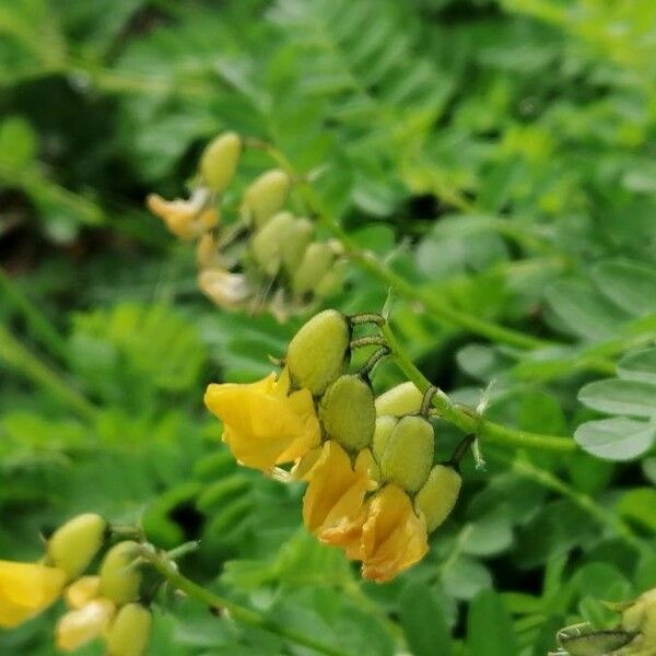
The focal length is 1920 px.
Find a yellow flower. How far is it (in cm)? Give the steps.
Position in the image: (265, 420)
Edge pixels: (205, 397), (319, 441)
Apparent size = √((319 − 205)² + (441 − 397)²) = 122 px
Real size ≈ 1.6 cm
Depth = focal length × real size / apparent size = 1920 × 1.6 / 122 = 25.2 cm
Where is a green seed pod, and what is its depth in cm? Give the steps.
Position in the image: (319, 351)
Edge pixels: (303, 387), (336, 309)
Apparent size = √((336 − 303)² + (387 − 309)²) = 85 px
Real size ≈ 1.2 cm
Depth = focal length × real size / apparent size = 1920 × 1.2 / 85 = 27.1 cm
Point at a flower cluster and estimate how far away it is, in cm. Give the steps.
Position in the image: (342, 447)
Edge pixels: (272, 373), (428, 548)
Apparent size = √((428 − 272)² + (548 − 373)²) = 234 px
Real size ≈ 3.2 cm
Depth = focal length × real size / apparent size = 1920 × 3.2 / 234 = 26.3 cm
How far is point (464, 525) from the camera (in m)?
0.338
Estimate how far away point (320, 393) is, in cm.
26.5
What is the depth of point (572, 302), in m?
0.351
